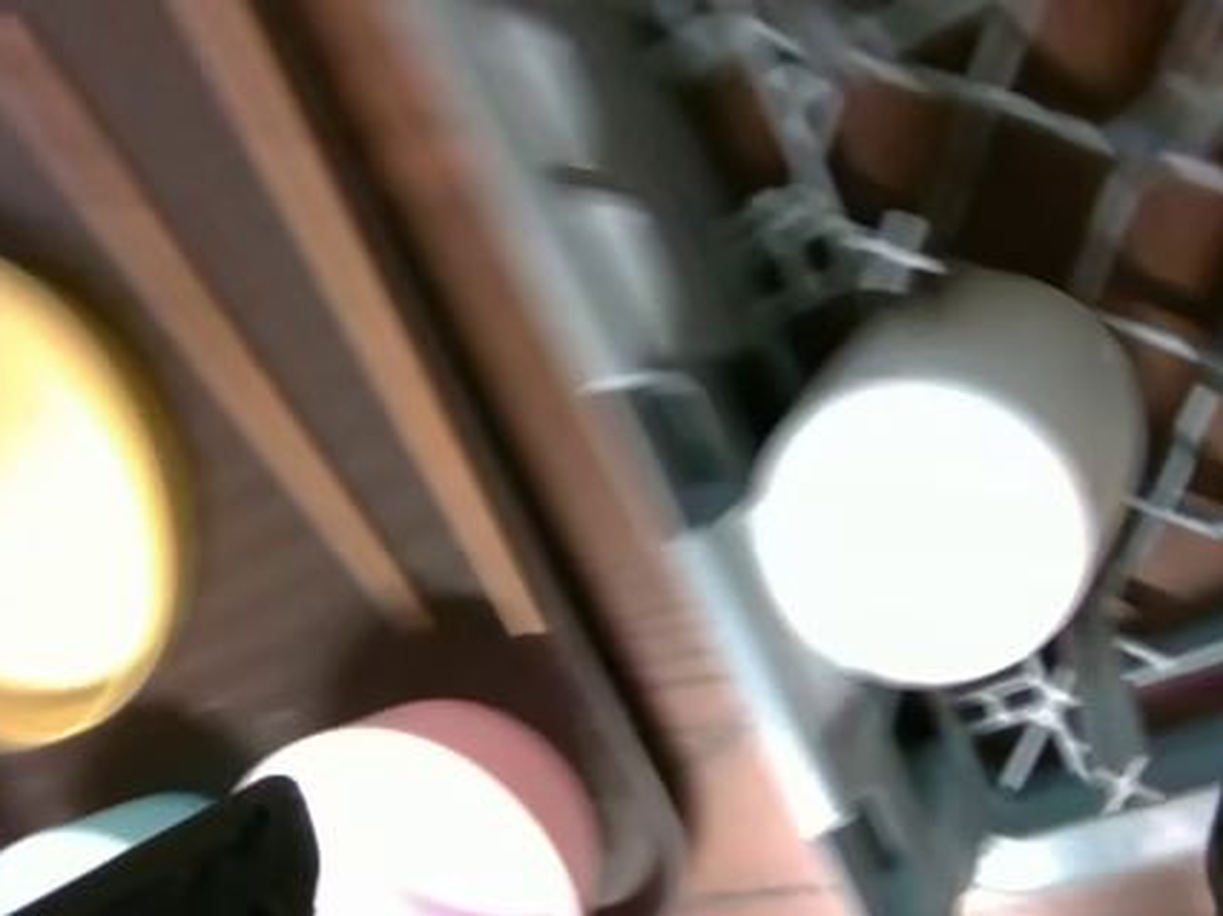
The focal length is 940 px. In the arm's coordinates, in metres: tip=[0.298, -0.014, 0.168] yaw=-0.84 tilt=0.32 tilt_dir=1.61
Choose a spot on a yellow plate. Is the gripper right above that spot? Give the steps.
Yellow plate: at (10, 544)
Going straight down, the gripper lands at: (849, 619)
Gap right in the picture ≈ -0.332 m
Gap up in the picture ≈ -0.035 m (measured parallel to the ground, though from here the point appears above the landing spot)
Picture right, in the arm's axes = (cos(yaw), sin(yaw)) = (cos(-0.84), sin(-0.84)) = (0.667, -0.745)
Picture up, in the arm's axes = (-sin(yaw), cos(yaw)) = (0.745, 0.667)
Move = gap right * picture right + gap up * picture up = -0.332 * (0.667, -0.745) + (-0.035) * (0.745, 0.667) = (-0.248, 0.224) m
Goal = tip + move = (0.298, -0.014) + (-0.248, 0.224) = (0.050, 0.210) m
Length of the move = sqrt((-0.248)^2 + 0.224^2) = 0.334 m
Lined up (within 0.02 m)? 0.334 >= 0.02, so no
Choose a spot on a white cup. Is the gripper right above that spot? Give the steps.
White cup: at (954, 455)
Going straight down, the gripper lands at: (849, 619)
Gap right in the picture ≈ 0.017 m
Gap up in the picture ≈ 0.029 m
Picture right, in the arm's axes = (cos(yaw), sin(yaw)) = (cos(-0.84), sin(-0.84)) = (0.667, -0.745)
Picture up, in the arm's axes = (-sin(yaw), cos(yaw)) = (0.745, 0.667)
Move = gap right * picture right + gap up * picture up = 0.017 * (0.667, -0.745) + 0.029 * (0.745, 0.667) = (0.033, 0.007) m
Goal = tip + move = (0.298, -0.014) + (0.033, 0.007) = (0.331, -0.007) m
Length of the move = sqrt(0.033^2 + 0.007^2) = 0.034 m
Lined up (within 0.02 m)? 0.034 >= 0.02, so no
